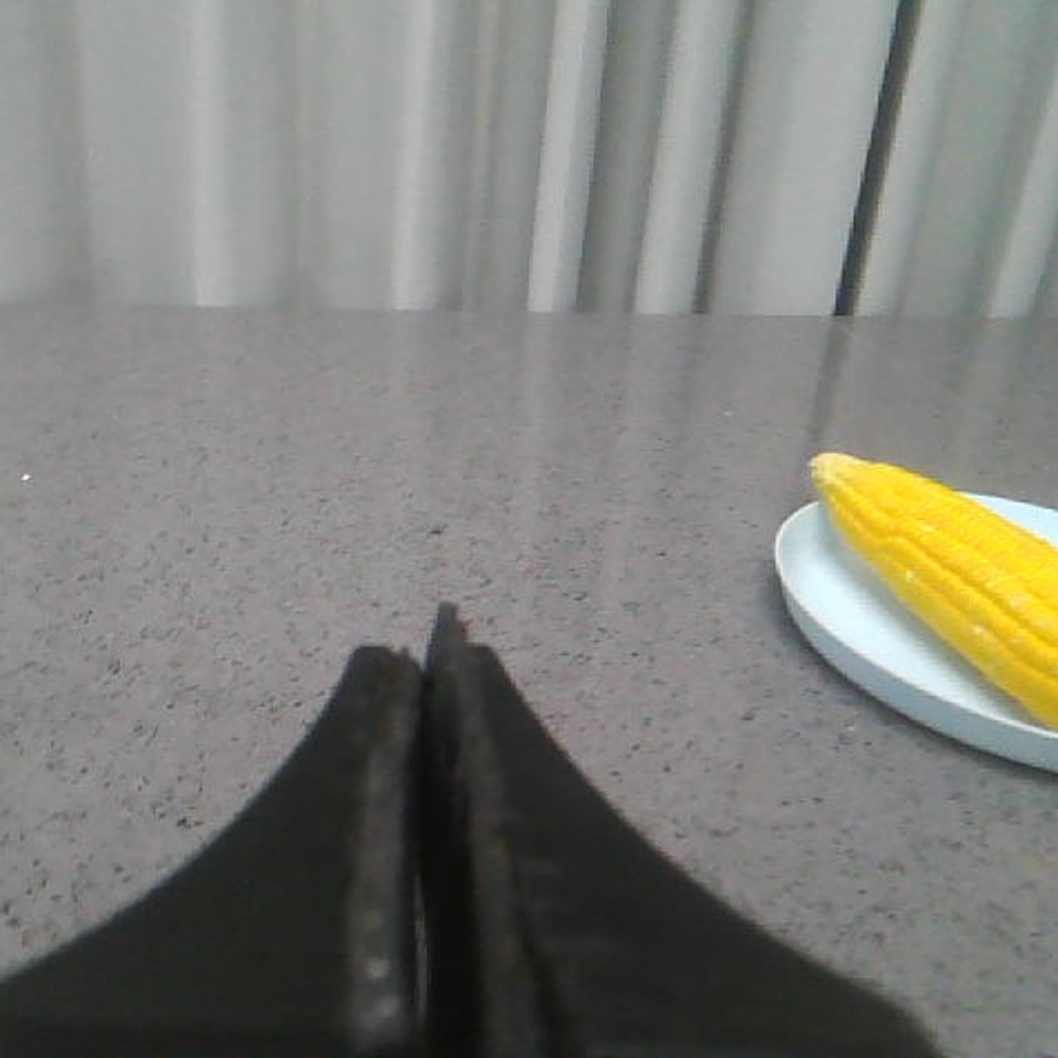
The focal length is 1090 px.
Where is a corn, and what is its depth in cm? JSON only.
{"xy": [1032, 619], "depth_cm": 36.4}
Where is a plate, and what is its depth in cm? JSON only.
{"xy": [859, 625], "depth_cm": 41.9}
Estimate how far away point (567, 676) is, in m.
0.38
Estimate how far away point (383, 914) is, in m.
0.07
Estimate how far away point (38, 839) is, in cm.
30.0
